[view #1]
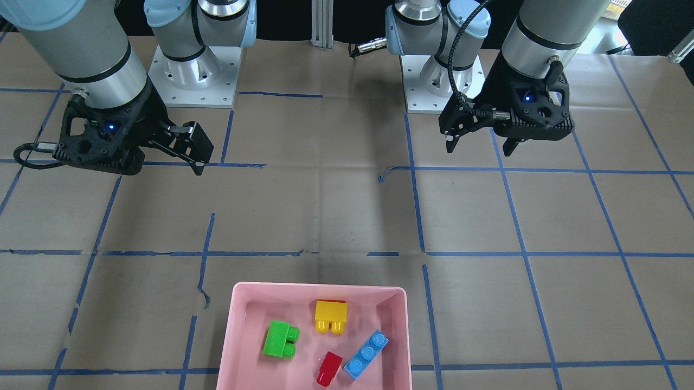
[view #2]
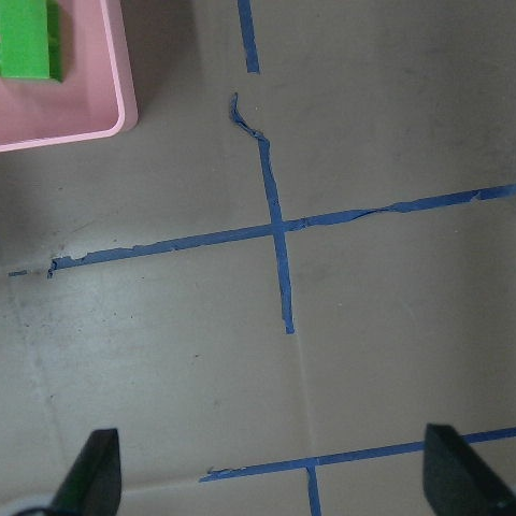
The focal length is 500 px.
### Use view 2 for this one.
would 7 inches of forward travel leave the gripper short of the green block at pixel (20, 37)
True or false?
true

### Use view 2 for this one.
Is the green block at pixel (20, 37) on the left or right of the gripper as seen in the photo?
left

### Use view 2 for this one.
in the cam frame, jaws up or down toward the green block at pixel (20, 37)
up

